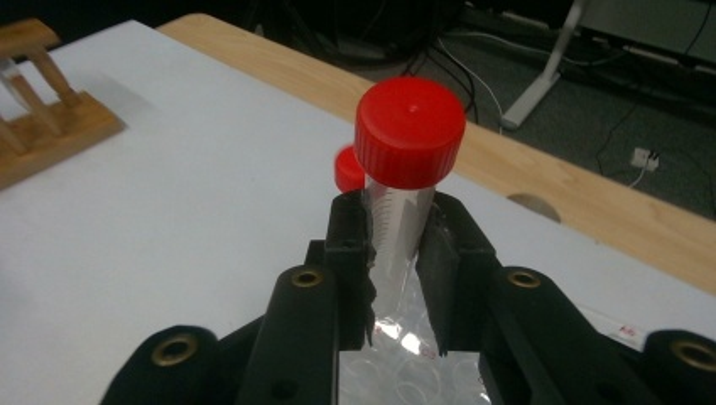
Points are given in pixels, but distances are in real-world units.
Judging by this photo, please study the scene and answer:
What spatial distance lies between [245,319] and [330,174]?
0.445ft

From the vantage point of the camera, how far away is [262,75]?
1.459ft

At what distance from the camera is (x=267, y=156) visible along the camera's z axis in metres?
0.326

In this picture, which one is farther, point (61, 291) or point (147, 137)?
point (147, 137)

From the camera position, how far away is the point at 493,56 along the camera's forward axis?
5.414ft

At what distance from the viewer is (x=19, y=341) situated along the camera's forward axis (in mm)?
221

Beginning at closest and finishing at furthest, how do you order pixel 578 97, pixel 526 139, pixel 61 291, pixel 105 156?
pixel 61 291 → pixel 105 156 → pixel 526 139 → pixel 578 97

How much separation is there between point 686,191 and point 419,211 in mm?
1448

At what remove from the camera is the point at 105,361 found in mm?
214

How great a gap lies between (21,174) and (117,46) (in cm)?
22.7

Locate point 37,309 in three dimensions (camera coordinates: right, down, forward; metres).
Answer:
(-0.205, 0.069, 0.234)

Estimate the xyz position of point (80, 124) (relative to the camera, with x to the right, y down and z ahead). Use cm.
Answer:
(-25.1, -7.1, 33.0)

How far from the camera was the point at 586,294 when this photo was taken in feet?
0.795

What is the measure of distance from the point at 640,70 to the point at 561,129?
2.050ft

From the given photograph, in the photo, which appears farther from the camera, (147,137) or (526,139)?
(526,139)

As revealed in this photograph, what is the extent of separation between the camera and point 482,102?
4.695 ft

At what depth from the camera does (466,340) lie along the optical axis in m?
0.079

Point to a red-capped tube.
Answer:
(404, 181)
